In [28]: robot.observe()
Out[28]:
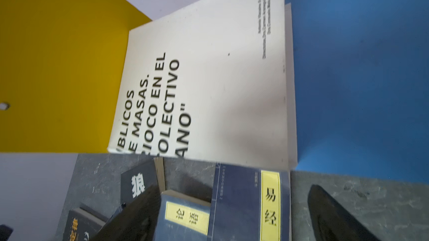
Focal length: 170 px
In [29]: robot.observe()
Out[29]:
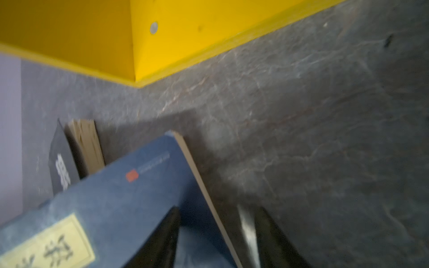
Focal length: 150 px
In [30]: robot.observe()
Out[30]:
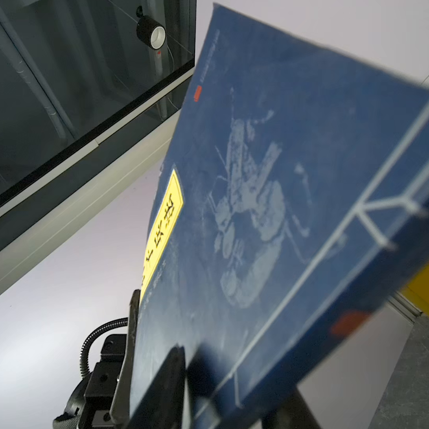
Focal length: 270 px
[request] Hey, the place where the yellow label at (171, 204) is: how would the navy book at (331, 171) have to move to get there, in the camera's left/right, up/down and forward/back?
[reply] left by 5.0 centimetres, down by 0.5 centimetres, forward by 10.1 centimetres
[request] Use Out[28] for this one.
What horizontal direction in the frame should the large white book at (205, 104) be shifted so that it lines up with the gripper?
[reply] right
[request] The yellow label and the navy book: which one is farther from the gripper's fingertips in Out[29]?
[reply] the yellow label
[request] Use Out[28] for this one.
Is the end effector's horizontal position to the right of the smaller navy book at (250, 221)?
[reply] no
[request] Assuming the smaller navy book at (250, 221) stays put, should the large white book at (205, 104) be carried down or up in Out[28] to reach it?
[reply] down
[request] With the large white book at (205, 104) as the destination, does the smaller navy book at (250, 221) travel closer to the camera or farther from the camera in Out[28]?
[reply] closer
